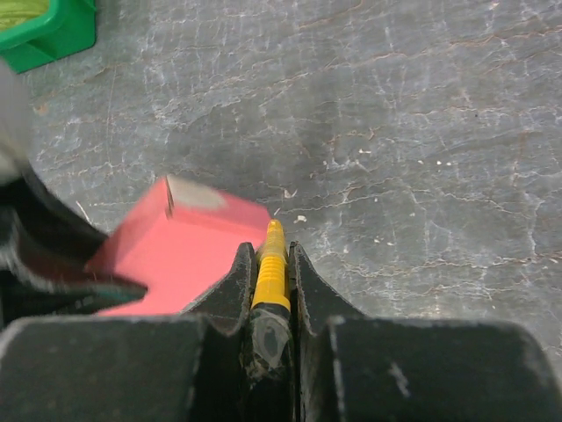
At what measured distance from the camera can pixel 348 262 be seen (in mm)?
278

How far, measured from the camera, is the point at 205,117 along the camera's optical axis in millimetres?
337

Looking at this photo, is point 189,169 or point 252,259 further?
point 189,169

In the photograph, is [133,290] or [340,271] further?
[340,271]

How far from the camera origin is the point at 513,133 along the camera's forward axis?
0.253m

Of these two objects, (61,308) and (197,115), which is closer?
(61,308)

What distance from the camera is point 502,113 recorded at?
25.7 centimetres

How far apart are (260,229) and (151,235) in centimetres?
6.7

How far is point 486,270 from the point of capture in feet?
0.811

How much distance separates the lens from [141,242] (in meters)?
0.188

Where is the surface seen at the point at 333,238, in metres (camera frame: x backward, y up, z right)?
(-0.284, -0.022, 0.044)

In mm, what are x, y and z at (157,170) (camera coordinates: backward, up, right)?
(-346, 41, -123)

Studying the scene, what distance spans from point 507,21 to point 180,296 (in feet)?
1.062

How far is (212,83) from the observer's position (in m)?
0.340

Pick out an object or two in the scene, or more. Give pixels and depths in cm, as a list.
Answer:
- box [180,246]: 20.1 cm

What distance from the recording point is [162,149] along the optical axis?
0.348m

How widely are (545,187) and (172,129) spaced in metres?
0.323

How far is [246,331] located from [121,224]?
0.157 metres
